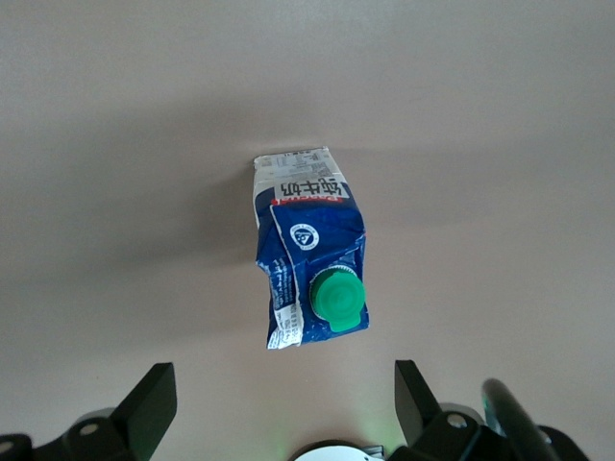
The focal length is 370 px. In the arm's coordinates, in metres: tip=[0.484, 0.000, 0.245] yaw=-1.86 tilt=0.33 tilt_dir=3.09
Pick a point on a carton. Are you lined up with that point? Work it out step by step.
Carton: pixel (307, 250)
Where the gripper would land: (282, 299)
Offset right in the picture: about 0.016 m
Offset up in the picture: about 0.024 m
Picture right, in the arm's axes = (cos(yaw), sin(yaw)) = (cos(-1.86), sin(-1.86)) = (-0.285, -0.958)
Picture up, in the arm's axes = (-sin(yaw), cos(yaw)) = (0.958, -0.285)
Move = offset right * picture right + offset up * picture up = 0.016 * (-0.285, -0.958) + 0.024 * (0.958, -0.285) = (0.018, -0.022) m
Target = tip + move = (0.484, 0.000) + (0.018, -0.022) = (0.502, -0.022) m
Distance to move = sqrt(0.018^2 + (-0.022)^2) = 0.028 m
Lined up (within 0.02 m)? 0.028 >= 0.02, so no
